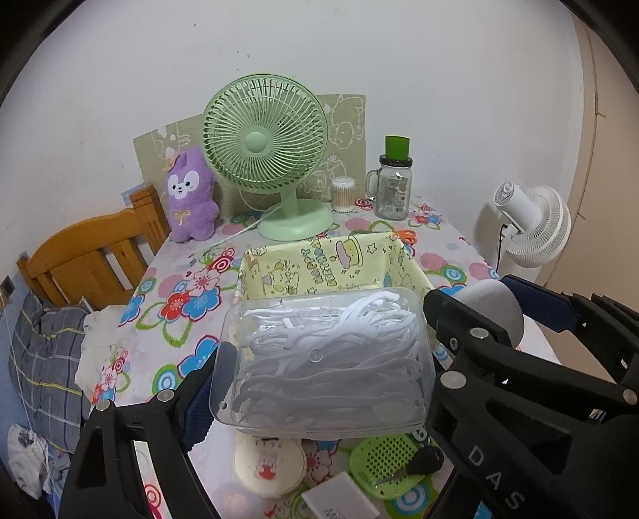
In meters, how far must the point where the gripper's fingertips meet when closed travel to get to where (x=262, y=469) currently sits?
0.164

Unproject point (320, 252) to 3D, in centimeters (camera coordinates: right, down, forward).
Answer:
(-0.2, -3.4, 30.6)

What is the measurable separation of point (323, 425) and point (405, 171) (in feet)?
1.647

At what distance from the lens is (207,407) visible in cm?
7.5

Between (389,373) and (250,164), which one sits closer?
(389,373)

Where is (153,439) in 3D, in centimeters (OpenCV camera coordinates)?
(-4.8, 4.6, 4.6)

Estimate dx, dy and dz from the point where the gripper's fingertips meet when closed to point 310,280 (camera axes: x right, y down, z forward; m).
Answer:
(-0.014, -0.033, 0.195)

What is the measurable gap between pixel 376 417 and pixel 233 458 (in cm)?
21.1

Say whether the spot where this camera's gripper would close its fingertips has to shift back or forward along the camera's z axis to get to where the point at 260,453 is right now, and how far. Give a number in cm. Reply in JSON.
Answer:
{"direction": "forward", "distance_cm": 6.0}

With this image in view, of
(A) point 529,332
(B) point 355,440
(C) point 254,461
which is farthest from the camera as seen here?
(A) point 529,332

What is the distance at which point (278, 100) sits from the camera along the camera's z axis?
27.9 centimetres

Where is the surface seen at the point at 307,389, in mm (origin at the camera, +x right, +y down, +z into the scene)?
(-5, 41, 84)

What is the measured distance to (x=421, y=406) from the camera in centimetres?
7.4

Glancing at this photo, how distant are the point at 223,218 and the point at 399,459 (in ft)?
2.061

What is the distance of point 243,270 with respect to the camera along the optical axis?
26.6 centimetres

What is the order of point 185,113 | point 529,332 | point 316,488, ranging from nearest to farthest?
point 316,488
point 529,332
point 185,113

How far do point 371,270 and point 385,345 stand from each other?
0.251m

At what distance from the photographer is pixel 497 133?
1.743 ft

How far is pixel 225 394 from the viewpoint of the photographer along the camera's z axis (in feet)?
0.271

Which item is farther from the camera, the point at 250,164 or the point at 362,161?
the point at 362,161

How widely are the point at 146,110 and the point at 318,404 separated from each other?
27.30 inches

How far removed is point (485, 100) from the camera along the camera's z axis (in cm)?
45.8

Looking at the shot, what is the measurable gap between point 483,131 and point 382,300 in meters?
0.788

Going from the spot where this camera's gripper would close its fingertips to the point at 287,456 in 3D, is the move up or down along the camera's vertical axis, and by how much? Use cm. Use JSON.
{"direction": "down", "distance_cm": 13.5}

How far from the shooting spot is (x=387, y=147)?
1.447ft

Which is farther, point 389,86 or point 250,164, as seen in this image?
point 389,86

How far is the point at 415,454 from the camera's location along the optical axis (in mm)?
177
